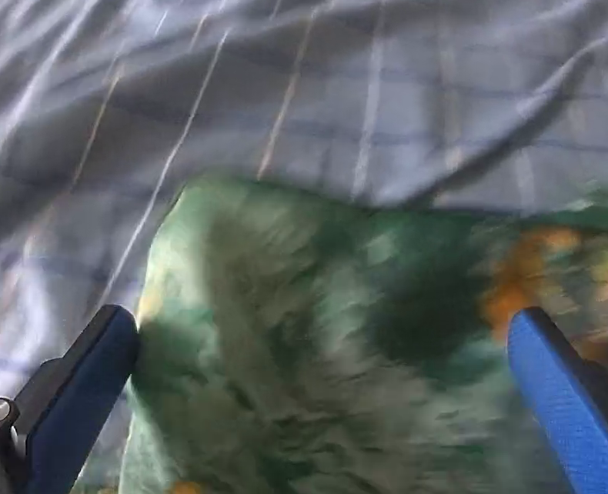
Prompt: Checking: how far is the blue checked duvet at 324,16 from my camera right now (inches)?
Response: 11.0

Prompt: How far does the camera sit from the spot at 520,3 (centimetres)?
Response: 33.2

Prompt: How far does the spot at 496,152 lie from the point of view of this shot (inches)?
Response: 9.4

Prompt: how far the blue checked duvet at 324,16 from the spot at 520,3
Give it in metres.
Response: 0.186

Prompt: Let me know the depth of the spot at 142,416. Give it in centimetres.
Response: 10.9

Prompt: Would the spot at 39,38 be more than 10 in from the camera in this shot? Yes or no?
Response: yes

